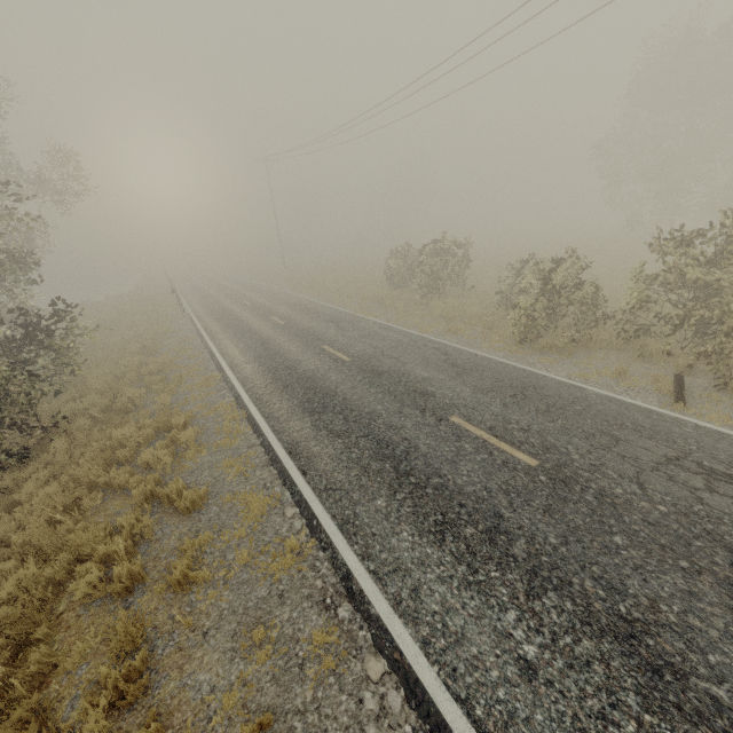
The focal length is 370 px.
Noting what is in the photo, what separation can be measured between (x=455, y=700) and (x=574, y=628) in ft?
5.04

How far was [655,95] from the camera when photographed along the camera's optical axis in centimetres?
2956

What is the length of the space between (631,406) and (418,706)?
742cm

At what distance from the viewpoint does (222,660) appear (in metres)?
4.43

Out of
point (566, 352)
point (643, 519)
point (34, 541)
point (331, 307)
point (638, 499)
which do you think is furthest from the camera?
point (331, 307)

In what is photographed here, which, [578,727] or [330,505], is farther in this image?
[330,505]

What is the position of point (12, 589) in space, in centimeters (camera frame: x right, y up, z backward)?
(-516, -324, -533)

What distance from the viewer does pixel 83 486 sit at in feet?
25.7

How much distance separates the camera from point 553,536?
5.16 metres

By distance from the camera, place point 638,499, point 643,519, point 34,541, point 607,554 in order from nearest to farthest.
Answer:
point 607,554 < point 643,519 < point 638,499 < point 34,541

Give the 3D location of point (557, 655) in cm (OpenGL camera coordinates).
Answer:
(201, -304, -386)

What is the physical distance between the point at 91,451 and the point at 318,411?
5.82 meters

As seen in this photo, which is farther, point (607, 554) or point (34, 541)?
point (34, 541)

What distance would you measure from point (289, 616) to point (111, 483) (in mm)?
5607

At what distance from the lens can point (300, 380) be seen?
1159cm

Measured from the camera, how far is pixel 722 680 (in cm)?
347

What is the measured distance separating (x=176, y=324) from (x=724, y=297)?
24985mm

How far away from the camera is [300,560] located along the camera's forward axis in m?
5.57

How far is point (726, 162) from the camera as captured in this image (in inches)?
1045

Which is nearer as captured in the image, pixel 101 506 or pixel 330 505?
pixel 330 505

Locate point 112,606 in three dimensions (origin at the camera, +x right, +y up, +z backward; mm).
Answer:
(-3664, -3465, -5293)

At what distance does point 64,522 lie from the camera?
6715 mm
